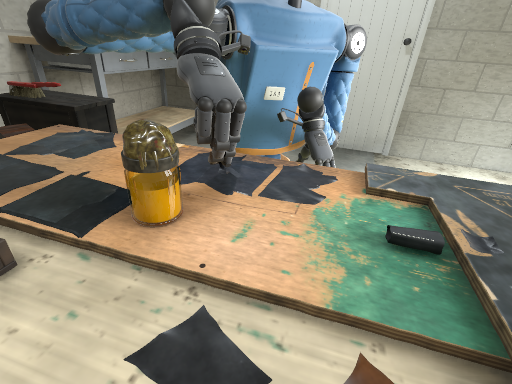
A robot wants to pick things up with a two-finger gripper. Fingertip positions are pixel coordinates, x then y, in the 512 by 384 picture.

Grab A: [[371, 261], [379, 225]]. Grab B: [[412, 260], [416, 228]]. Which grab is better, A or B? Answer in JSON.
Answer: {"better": "B", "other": "slips"}

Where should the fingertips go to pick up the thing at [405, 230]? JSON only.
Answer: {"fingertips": [[413, 263], [415, 226]]}

